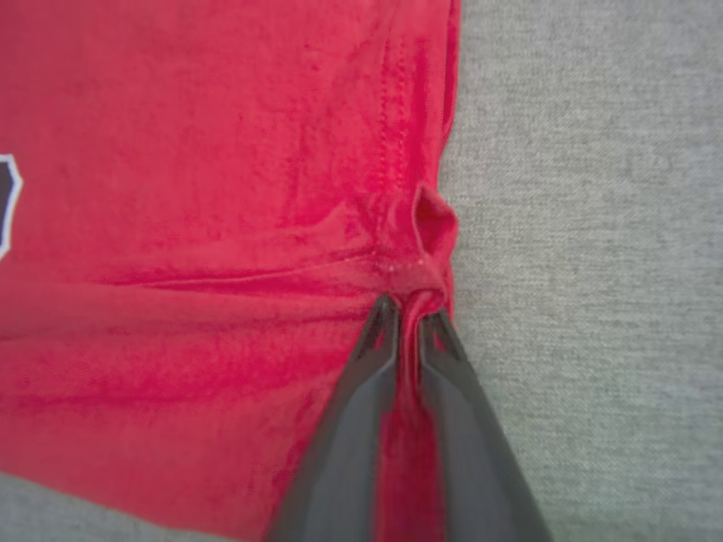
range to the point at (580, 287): 3.6 inches
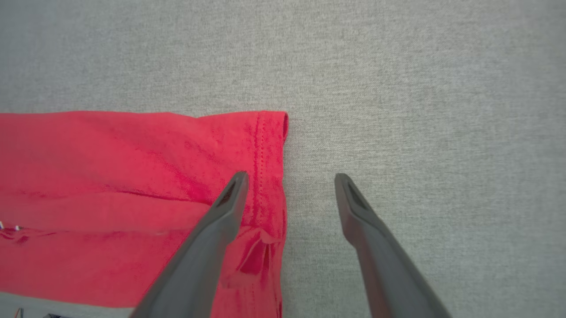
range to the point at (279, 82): 5.7 inches
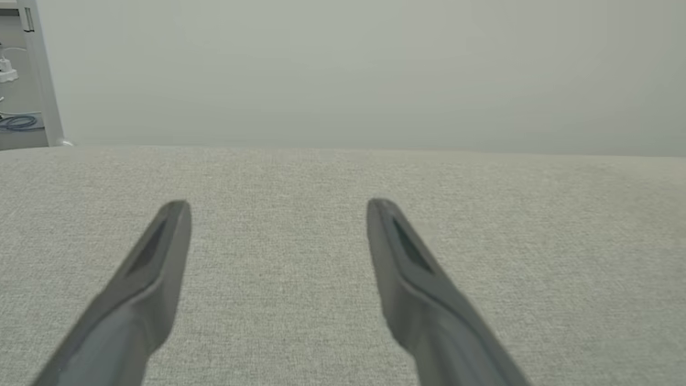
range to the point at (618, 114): 31.2 inches
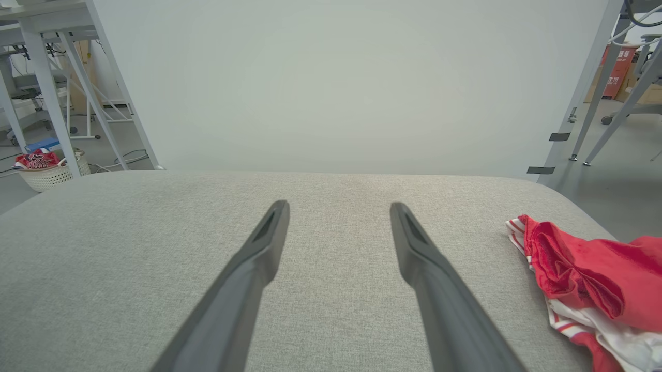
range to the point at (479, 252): 12.3 inches
